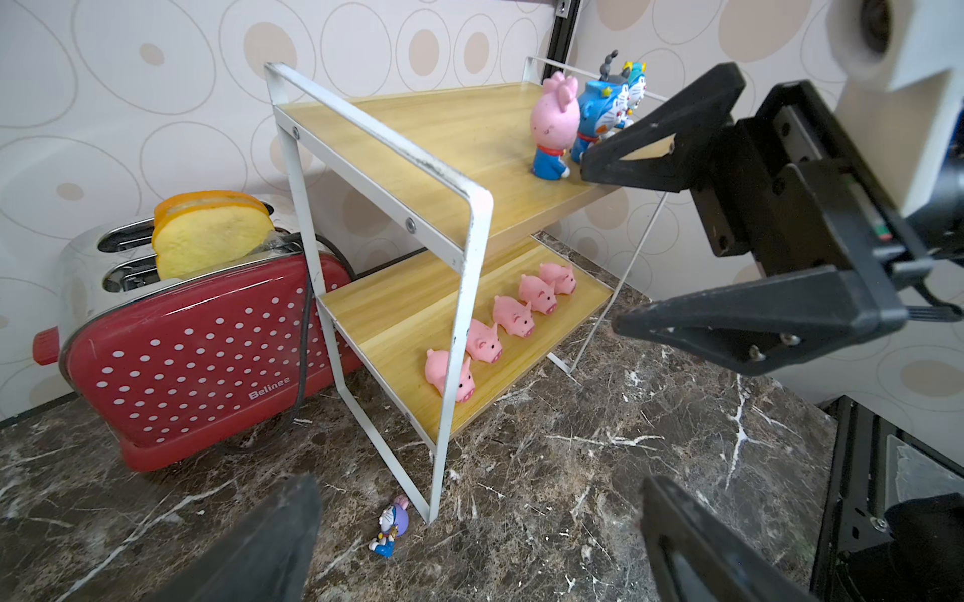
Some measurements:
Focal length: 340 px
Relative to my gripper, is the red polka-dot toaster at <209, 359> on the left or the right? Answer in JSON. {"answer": "left"}
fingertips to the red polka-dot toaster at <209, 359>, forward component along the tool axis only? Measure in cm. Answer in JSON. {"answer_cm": 20.5}
